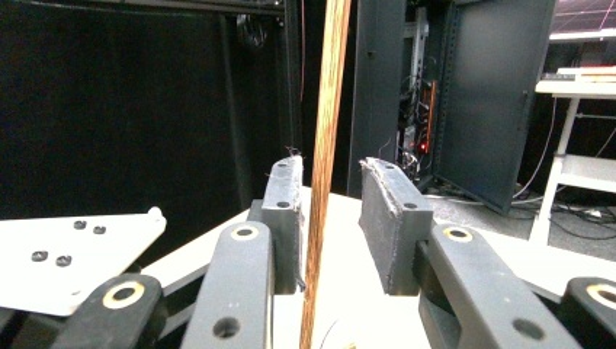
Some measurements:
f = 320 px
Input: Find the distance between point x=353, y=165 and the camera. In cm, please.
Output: ~151.5 centimetres
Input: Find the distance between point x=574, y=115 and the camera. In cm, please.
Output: ~135.0 centimetres
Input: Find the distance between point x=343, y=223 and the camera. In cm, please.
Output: ~52.7 centimetres
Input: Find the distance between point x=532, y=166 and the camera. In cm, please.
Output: ~171.3 centimetres
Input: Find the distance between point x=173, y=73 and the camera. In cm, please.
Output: ~108.1 centimetres
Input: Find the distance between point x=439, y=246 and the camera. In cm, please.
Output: ~6.5 centimetres
